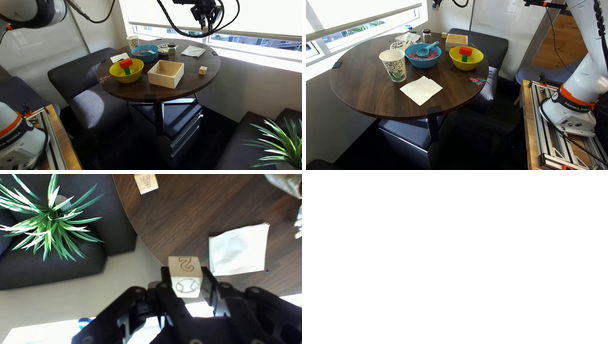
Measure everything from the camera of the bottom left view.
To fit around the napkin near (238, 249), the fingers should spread 5.0 inches.
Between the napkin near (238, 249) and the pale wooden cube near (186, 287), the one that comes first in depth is the pale wooden cube.
